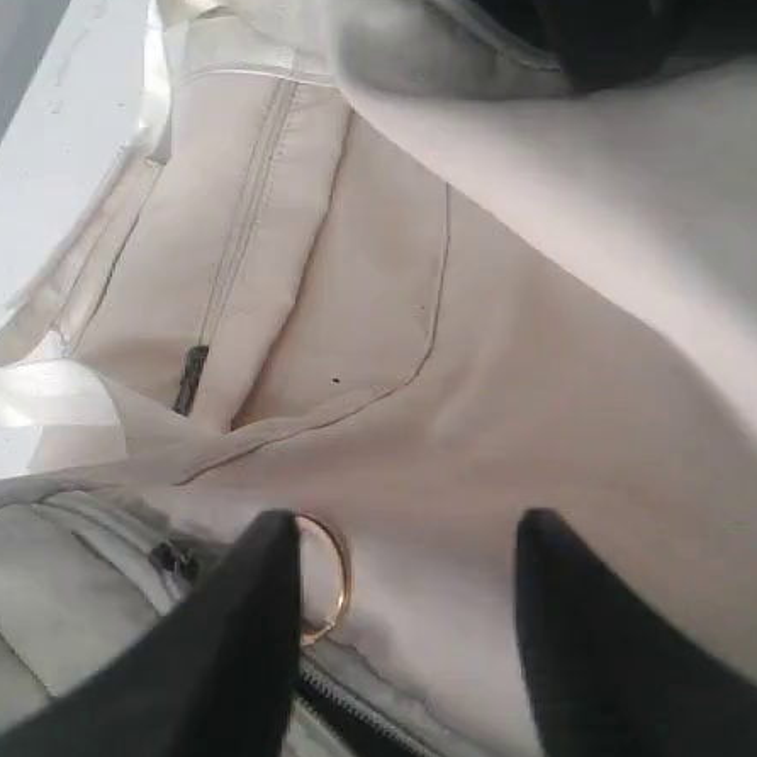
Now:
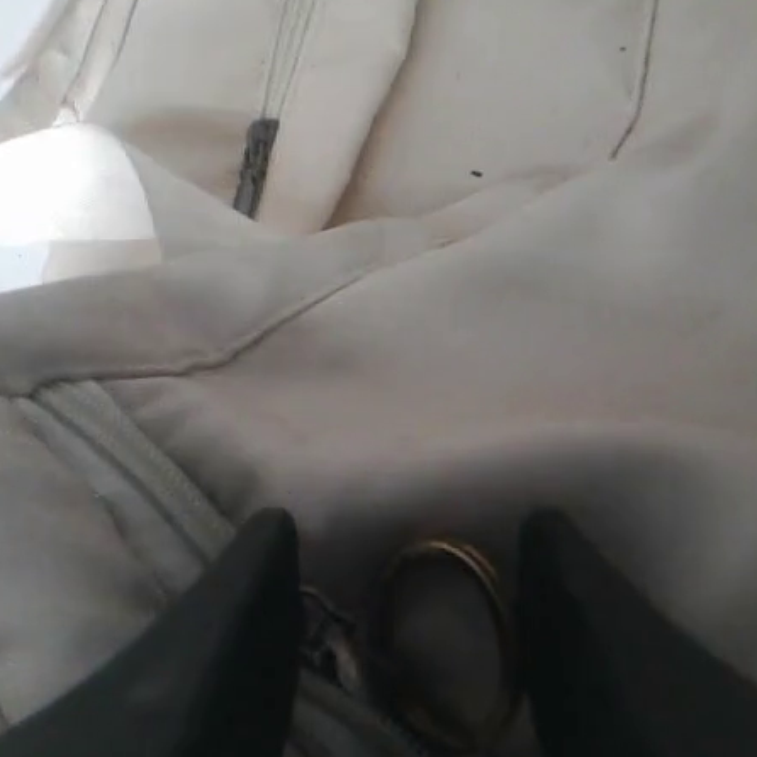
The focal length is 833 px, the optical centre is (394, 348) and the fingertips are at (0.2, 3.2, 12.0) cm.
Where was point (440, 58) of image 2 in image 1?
[311, 302]
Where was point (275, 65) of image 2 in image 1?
[209, 309]
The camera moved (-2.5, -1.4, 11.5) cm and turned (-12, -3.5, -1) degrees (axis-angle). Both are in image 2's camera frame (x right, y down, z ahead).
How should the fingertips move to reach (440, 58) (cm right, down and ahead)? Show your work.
Same point in image 1: (311, 302)
Lens distortion: small
Corrected for the turn = (311, 302) rotated by (12, 3.5, 1) degrees = (363, 122)
Parallax in x = 363 - 440 = -77 px
Pixels from centre = 363 - 394 = -31 px
Depth = (focal length × move right - pixels from centre × move ahead) / parallax = (833 × (-2.5) - (-31) × 11.5) / (-77) = (-2082.5 - (-356.5)) / (-77) = -1726 / (-77) = 22.4 cm
Right of the camera = (x - centre x) × depth / focal length = (440 - 394) × 22.4 / 833 = 1.2 cm
Down from the camera = (y - centre y) × depth / focal length = (58 - 348) × 22.4 / 833 = -7.8 cm
From the fingertips = (right, down, depth) - fingertips = (1.2, -7.8, 22.4) - (0.2, 3.2, 12.0) = (1.0, -11.0, 10.4) cm
Between the fingers? no
